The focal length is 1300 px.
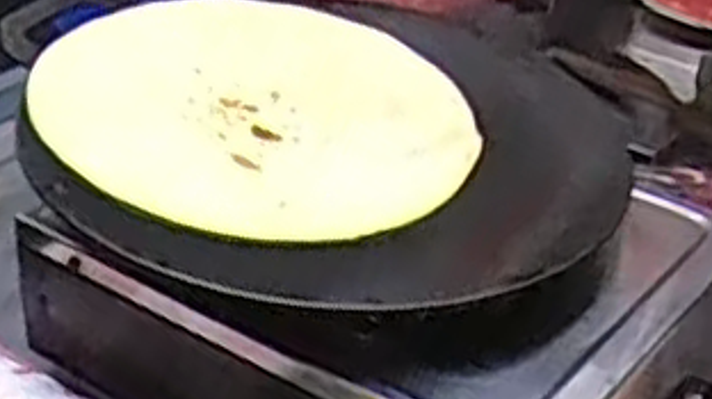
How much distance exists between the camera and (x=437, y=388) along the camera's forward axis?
0.621 m

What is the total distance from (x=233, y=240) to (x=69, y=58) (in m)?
0.163

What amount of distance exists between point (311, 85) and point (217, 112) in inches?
2.43

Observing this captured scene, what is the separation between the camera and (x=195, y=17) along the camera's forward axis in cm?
80.6

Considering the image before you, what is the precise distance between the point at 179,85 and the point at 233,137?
5.4 centimetres

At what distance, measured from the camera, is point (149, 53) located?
0.772 m

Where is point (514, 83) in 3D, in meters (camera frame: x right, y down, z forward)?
(0.098, -0.072, 0.807)

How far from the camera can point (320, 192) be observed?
2.273 ft

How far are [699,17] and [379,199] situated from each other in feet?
1.238

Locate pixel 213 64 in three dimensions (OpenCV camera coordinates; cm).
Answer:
(-8.4, -7.9, 77.7)

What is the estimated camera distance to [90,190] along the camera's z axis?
681 millimetres

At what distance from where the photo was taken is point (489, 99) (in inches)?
30.67

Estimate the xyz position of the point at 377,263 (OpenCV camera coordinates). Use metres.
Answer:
(0.011, 0.033, 0.679)

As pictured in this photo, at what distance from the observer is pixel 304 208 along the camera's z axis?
2.210 ft

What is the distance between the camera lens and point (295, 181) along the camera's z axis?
695 millimetres

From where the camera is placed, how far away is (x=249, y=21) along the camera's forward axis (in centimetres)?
81.8

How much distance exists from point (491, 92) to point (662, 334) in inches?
7.24

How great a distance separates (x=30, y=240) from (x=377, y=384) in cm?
23.0
